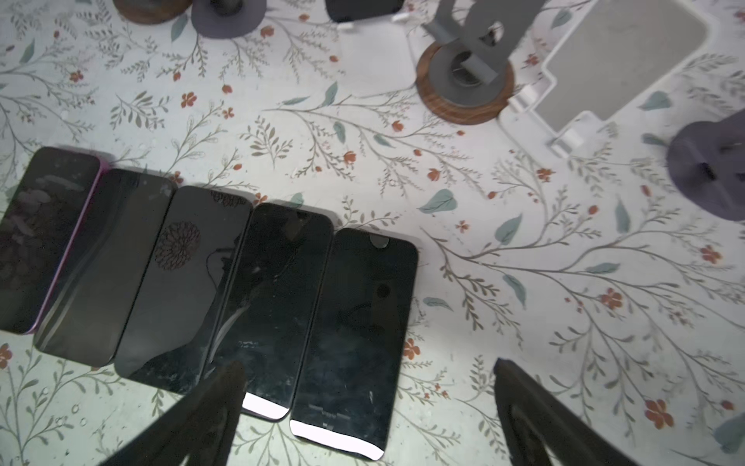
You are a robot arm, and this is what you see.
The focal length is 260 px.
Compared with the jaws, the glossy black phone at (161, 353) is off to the left.
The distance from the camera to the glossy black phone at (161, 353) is 19.7 cm.
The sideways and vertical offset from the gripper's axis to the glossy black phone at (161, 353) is 15.7 cm left and 8.2 cm down.
